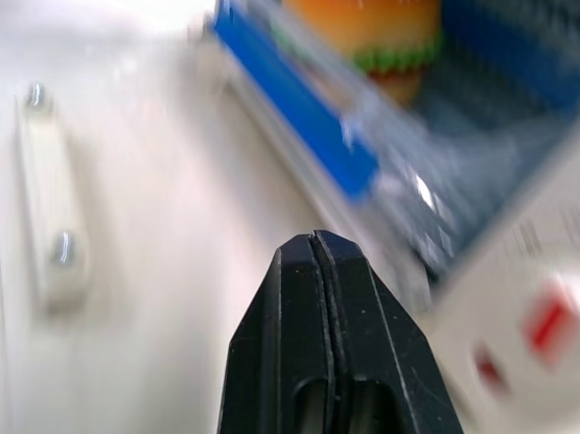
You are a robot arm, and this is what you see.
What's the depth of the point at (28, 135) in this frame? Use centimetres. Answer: 21.9 cm
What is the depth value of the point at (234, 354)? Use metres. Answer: 0.062 m
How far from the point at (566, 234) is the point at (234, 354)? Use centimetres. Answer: 10.8 cm
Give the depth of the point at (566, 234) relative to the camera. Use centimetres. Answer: 12.0 cm
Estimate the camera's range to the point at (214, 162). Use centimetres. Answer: 26.2 cm
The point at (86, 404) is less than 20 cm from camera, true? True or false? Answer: true
